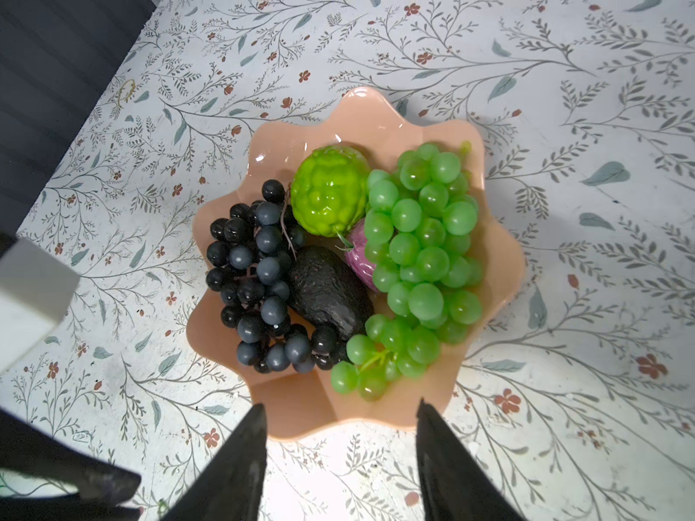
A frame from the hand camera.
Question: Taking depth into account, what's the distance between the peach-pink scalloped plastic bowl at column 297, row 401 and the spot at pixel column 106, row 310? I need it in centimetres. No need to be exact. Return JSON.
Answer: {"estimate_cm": 30}

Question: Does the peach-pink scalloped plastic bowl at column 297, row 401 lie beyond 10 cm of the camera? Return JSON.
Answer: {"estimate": true}

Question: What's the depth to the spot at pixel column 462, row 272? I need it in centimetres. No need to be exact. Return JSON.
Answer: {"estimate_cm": 17}

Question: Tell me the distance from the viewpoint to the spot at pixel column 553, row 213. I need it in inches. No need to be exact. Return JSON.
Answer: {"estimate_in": 9}

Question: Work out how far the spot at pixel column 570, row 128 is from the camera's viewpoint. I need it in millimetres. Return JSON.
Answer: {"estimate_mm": 251}

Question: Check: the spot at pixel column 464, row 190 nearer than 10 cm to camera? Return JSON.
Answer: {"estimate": false}

